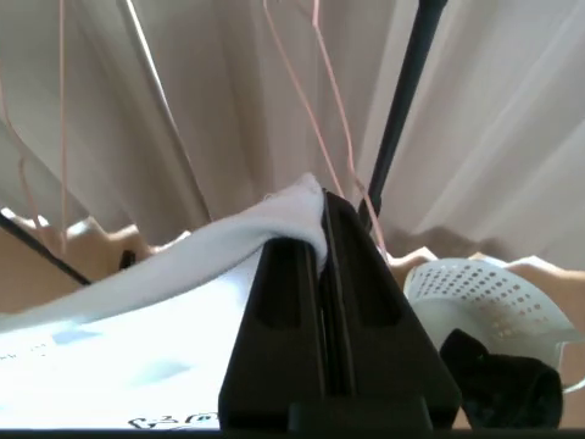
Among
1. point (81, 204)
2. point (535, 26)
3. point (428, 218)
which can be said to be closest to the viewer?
point (535, 26)

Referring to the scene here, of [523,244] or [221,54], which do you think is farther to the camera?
[523,244]

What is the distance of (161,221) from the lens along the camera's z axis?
54.08 inches

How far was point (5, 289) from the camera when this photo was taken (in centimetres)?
145.6

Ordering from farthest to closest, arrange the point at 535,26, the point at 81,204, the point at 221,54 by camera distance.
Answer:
the point at 81,204
the point at 221,54
the point at 535,26

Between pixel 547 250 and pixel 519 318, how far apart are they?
295 millimetres

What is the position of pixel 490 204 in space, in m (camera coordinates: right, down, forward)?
(0.532, -0.042, 1.096)

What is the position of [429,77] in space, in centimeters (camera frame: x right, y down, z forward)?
(26.4, -27.7, 78.5)

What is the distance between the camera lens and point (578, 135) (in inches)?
32.38

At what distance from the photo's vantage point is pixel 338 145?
3.048 ft

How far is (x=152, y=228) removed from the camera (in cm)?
139.1

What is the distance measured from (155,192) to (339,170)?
22.72 inches

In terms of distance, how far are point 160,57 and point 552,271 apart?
1.502m

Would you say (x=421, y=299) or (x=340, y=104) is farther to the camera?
(x=421, y=299)

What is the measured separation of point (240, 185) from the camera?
3.779 ft

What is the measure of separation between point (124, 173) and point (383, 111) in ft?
2.359

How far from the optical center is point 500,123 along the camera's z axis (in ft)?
2.708

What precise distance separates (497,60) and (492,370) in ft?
2.516

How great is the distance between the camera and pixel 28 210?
1439 millimetres

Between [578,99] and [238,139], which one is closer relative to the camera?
[578,99]

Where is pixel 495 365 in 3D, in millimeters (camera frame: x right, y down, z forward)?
(531, 383, 1063)

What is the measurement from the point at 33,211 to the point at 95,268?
0.300m

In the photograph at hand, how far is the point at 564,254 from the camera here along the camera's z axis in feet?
4.430
